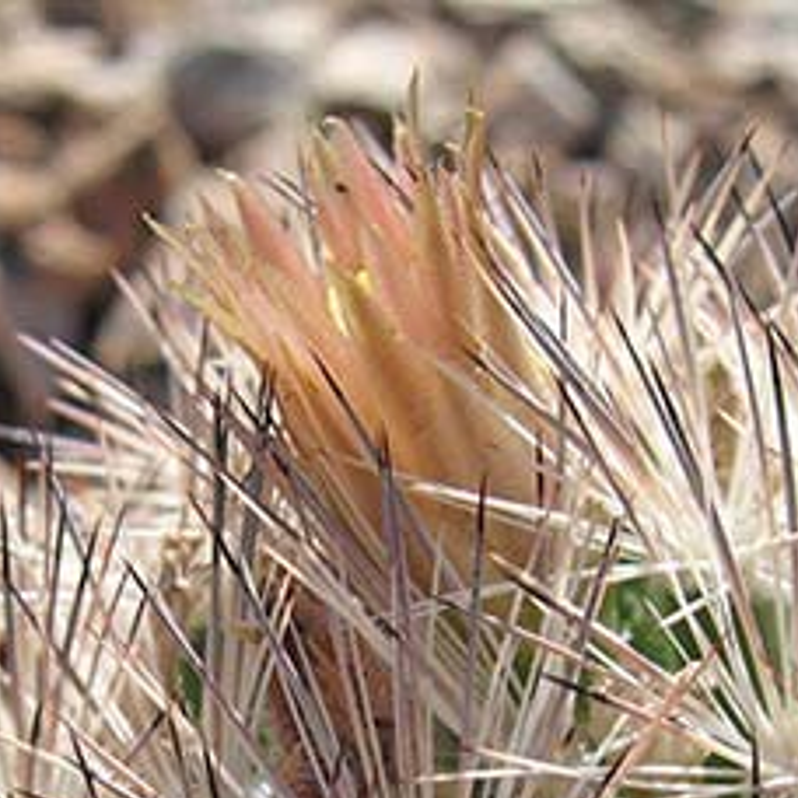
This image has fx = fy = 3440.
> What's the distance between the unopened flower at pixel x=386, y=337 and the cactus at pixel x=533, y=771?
2.1 cm.
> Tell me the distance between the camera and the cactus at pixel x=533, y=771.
15.5 cm.
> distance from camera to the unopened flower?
15.8 cm.
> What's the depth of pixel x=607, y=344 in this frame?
17.3 cm.
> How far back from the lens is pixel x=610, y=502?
16.4 cm.
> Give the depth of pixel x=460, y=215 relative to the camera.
15.9 cm.
